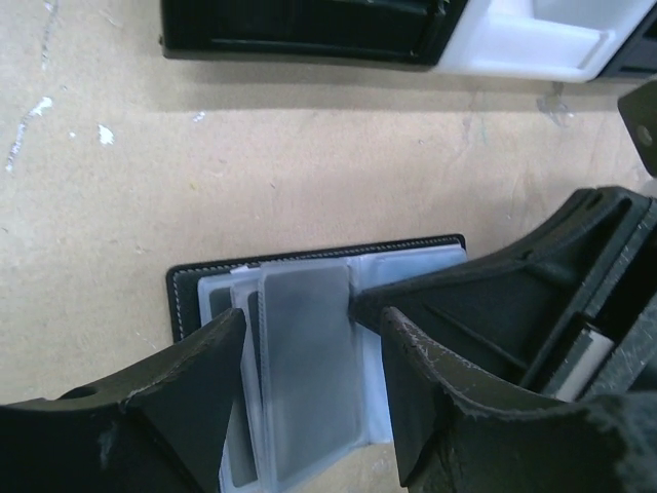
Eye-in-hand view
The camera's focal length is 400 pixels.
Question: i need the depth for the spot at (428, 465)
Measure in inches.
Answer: 3.1 inches

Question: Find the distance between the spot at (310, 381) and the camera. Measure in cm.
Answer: 17.9 centimeters

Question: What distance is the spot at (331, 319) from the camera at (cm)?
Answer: 18.5 centimeters

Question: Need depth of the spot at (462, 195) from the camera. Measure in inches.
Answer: 9.2 inches

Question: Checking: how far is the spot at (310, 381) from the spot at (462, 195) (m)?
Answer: 0.136 meters

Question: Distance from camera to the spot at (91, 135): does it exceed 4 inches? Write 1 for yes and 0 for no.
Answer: 1

